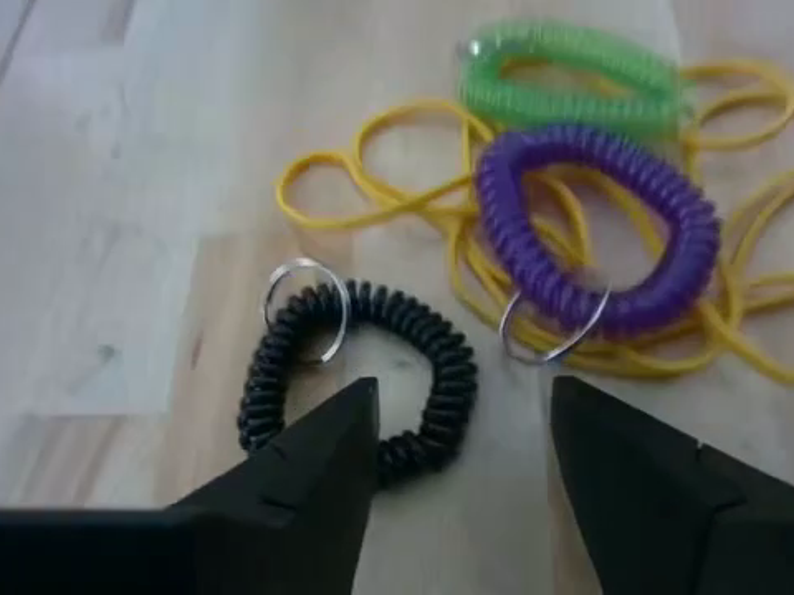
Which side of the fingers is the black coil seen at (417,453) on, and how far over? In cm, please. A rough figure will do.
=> 1 centimetre left
